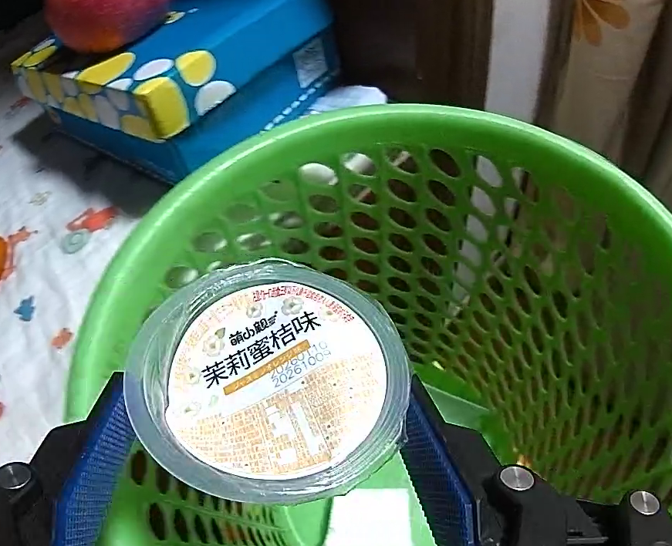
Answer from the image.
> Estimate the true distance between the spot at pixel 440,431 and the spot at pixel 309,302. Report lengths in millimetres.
Looks like 47 millimetres.
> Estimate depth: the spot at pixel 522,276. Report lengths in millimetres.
Roughly 277 millimetres from the viewpoint.
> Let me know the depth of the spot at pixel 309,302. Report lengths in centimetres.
It's roughly 12.3 centimetres from the lens.
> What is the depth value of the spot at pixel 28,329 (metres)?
Looks like 0.235 metres.
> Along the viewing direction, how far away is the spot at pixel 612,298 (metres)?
I'd say 0.223 metres.
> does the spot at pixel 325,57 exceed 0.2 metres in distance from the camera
yes
